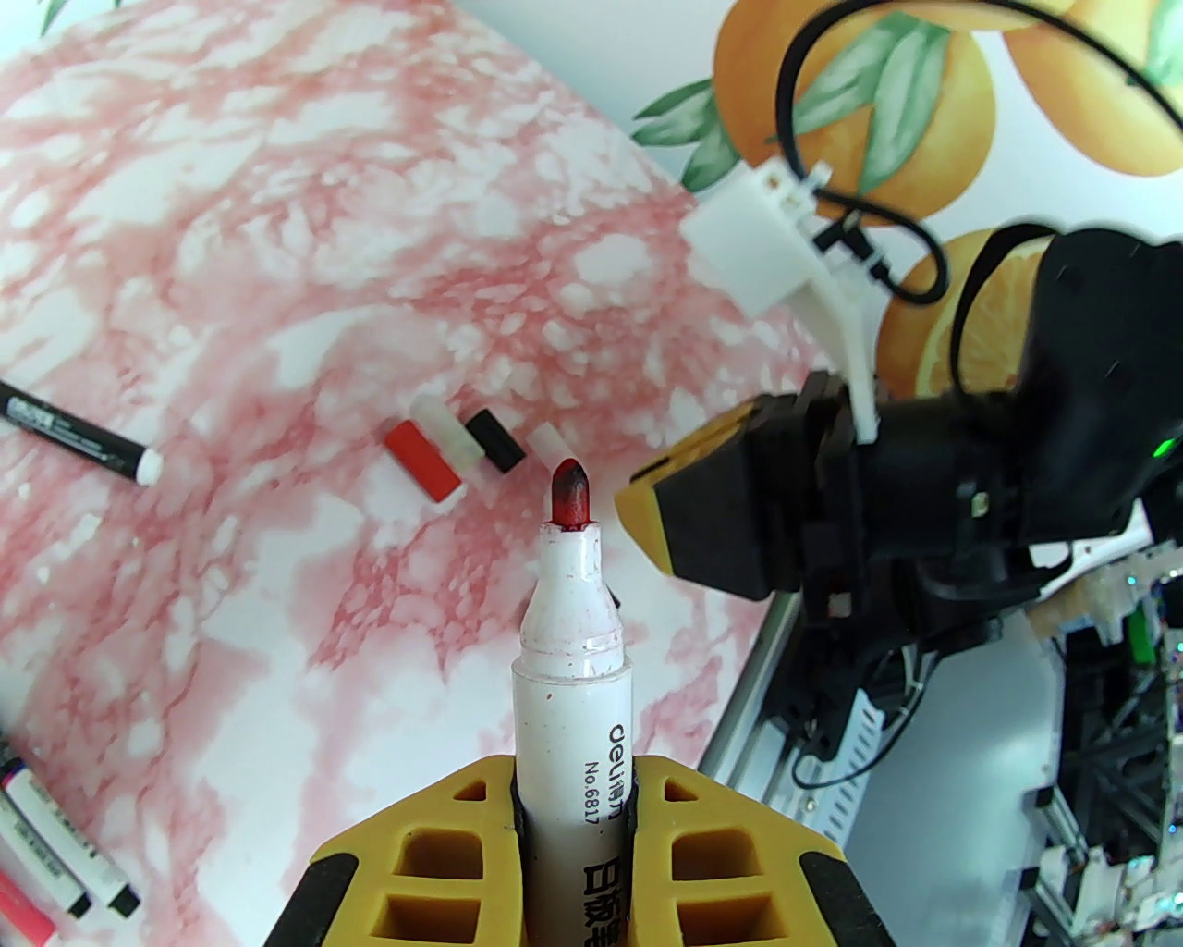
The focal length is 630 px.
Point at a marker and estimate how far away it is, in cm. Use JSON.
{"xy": [573, 672], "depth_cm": 7.2}
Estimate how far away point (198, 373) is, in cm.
23.9
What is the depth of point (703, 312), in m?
0.457
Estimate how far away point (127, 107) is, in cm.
25.8
